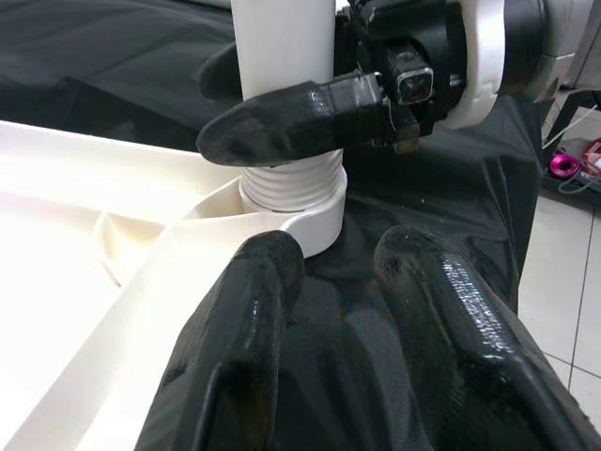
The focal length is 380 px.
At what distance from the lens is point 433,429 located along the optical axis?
0.217ft

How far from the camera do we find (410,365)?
2.96 inches

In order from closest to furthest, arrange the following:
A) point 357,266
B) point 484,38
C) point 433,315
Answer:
point 433,315
point 484,38
point 357,266

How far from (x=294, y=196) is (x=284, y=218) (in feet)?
0.042

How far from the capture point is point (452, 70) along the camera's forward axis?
0.470ft

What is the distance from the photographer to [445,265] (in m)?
0.070

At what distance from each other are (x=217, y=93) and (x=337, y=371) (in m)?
0.151

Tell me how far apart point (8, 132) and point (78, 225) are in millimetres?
82

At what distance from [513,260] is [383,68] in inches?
5.80

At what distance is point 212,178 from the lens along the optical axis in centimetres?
20.7

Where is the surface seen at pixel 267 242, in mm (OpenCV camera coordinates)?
(-9, 4, 86)

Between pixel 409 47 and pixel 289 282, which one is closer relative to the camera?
pixel 289 282

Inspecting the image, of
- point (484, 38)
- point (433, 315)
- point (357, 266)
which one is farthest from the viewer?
point (357, 266)

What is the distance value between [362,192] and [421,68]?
0.386 feet

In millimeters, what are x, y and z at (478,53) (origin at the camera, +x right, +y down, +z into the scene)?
(61, -61, 137)

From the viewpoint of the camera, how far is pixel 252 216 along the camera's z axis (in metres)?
0.186

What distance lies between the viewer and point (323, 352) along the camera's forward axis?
172 millimetres

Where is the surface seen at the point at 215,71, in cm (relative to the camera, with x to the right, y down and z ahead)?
(-4.6, -7.7, 19.3)

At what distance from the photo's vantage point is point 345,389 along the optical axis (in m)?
0.161

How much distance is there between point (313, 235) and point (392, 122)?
0.248 ft

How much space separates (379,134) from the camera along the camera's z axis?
0.145 meters

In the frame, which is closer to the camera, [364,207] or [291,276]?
[291,276]
